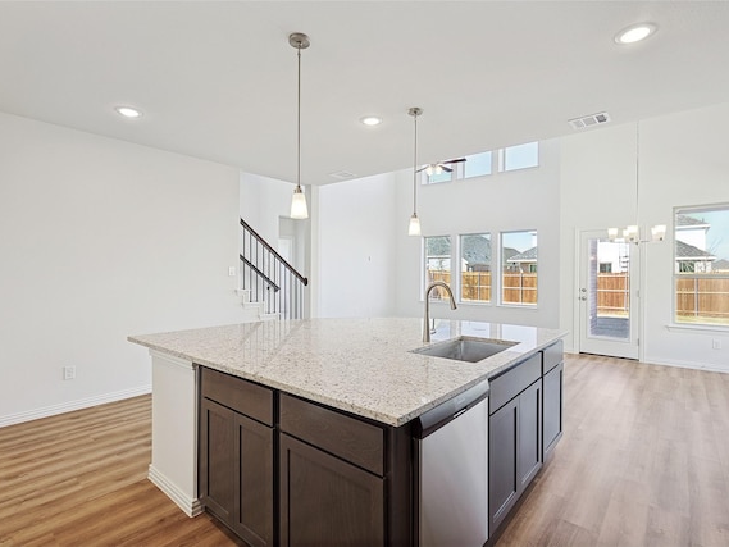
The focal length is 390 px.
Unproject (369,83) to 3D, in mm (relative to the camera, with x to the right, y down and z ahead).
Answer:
(34, -1273, 2610)

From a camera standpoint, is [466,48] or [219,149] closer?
[466,48]

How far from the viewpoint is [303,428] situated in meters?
1.51

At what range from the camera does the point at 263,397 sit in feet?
5.46

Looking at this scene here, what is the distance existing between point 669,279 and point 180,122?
6.40 metres

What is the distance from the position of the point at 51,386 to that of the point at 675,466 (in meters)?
4.98

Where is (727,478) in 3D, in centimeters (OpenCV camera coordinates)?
(232, 131, 250)

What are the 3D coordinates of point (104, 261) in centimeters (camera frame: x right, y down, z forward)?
(-251, -11, 373)

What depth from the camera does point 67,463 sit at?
2.61 meters

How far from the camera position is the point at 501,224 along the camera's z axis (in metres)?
7.44

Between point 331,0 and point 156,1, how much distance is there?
821mm

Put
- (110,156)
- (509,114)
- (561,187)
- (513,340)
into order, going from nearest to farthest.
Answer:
(513,340), (509,114), (110,156), (561,187)

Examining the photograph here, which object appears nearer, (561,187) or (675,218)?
(675,218)

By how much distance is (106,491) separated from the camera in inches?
90.2

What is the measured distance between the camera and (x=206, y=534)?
1.94 metres

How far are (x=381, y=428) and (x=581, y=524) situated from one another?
1572mm

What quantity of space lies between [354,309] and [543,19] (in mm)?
6610

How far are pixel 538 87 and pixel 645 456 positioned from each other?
271 centimetres

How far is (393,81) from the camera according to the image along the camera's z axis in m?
2.57

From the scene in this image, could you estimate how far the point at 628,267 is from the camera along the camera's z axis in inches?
230

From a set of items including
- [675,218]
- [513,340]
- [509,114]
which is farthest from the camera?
[675,218]

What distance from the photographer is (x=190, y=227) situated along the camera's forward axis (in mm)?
4369

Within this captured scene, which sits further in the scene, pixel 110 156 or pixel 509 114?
pixel 110 156
